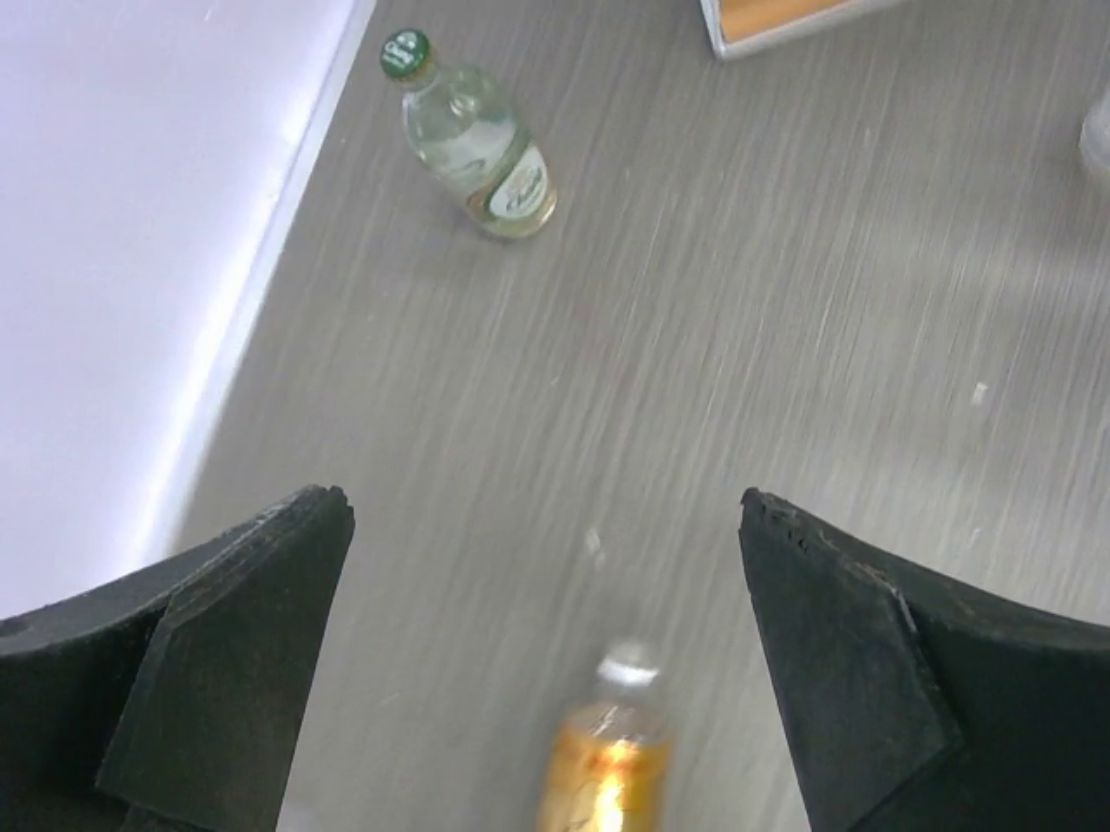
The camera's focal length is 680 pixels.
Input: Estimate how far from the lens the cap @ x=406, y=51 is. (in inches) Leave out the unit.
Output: 13.1
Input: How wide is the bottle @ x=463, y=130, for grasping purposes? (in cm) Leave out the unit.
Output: 6.2
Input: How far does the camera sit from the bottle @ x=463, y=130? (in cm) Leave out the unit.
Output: 37.6
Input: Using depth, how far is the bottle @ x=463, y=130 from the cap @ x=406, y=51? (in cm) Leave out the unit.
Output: 5.4
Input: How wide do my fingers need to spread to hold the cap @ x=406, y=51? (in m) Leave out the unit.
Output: 0.027
